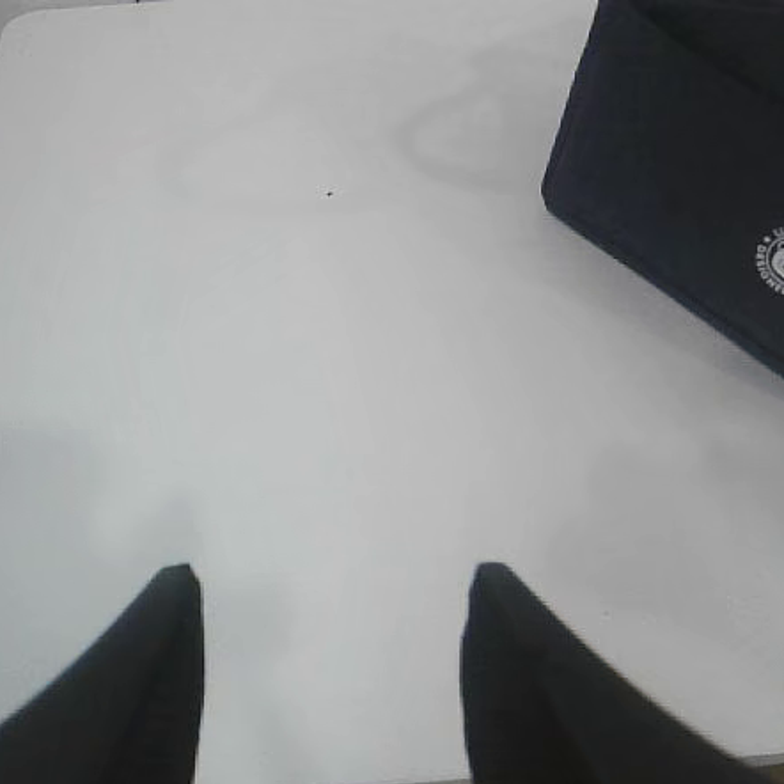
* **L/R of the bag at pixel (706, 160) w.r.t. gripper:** Right
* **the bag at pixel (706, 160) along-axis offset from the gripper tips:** 27 centimetres
